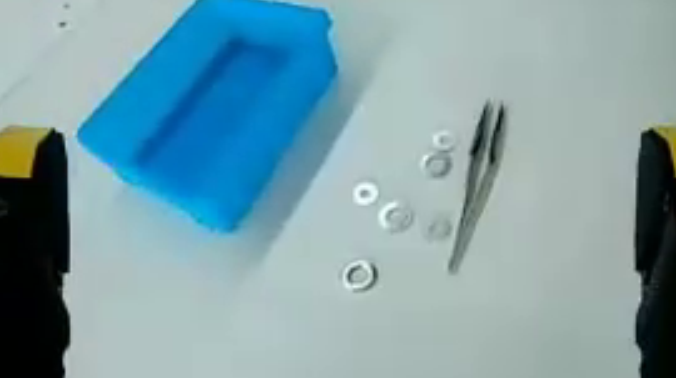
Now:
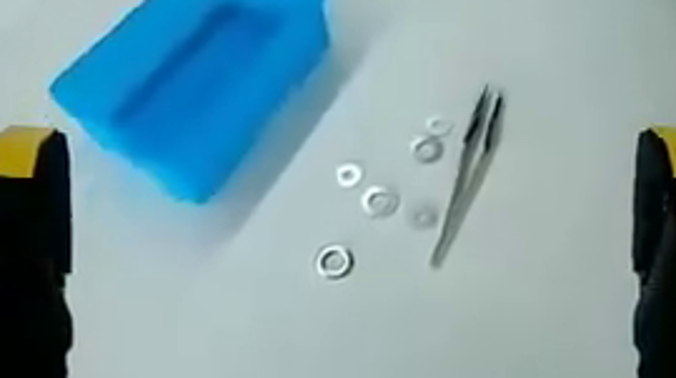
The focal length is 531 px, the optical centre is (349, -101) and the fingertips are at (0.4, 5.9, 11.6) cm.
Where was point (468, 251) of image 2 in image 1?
[481, 260]
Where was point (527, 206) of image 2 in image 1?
[533, 212]
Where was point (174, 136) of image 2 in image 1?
[198, 170]
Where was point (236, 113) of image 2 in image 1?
[255, 145]
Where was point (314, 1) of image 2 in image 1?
[319, 31]
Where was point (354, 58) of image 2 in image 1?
[361, 82]
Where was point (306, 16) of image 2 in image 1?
[313, 46]
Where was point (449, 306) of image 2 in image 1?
[465, 313]
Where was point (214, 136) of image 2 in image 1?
[235, 167]
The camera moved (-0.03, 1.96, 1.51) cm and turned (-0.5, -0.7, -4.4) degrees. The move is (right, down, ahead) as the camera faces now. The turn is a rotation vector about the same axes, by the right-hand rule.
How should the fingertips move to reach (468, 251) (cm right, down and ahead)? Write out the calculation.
In image 1: (481, 260)
Lens distortion: too large to triangulate
Depth by eye ≈ 21.5 cm
Right of the camera ≈ 5.9 cm
Down from the camera ≈ 17.4 cm
Offset = (right, down, depth) - fingertips = (5.9, 17.4, 21.5) - (0.4, 5.9, 11.6) = (5.5, 11.5, 9.9) cm
Between the fingers? no
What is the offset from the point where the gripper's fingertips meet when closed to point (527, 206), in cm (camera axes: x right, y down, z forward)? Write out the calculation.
In image 1: (533, 212)
Lens distortion: too large to triangulate
Depth by eye ≈ 23.0 cm
Right of the camera ≈ 9.2 cm
Down from the camera ≈ 15.9 cm
Offset = (right, down, depth) - fingertips = (9.2, 15.9, 23.0) - (0.4, 5.9, 11.6) = (8.8, 10.0, 11.4) cm
Between the fingers? no
